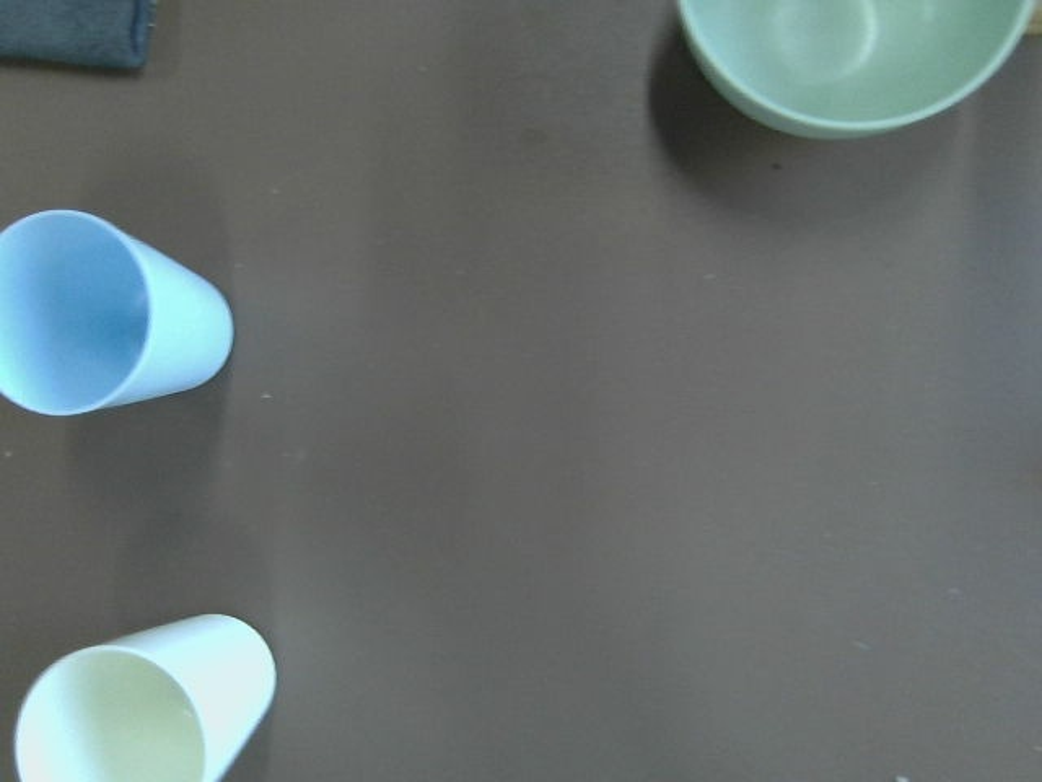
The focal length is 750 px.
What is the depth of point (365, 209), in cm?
35.5
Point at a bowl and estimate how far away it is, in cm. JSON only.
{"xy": [845, 67], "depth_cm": 33.1}
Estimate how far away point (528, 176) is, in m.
0.35
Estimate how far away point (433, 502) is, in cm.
34.9
